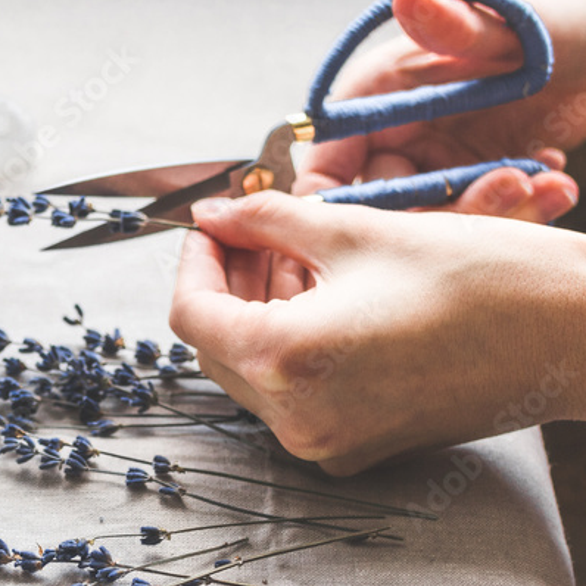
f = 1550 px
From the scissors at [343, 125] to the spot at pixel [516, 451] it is 5.3 in.
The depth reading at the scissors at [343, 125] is 22.2 in.
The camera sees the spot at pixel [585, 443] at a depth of 30.1 in.
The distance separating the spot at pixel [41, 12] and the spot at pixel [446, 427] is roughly 13.7 in.
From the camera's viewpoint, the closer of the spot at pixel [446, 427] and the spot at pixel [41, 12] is the spot at pixel [446, 427].
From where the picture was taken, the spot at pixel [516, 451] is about 20.1 in away.
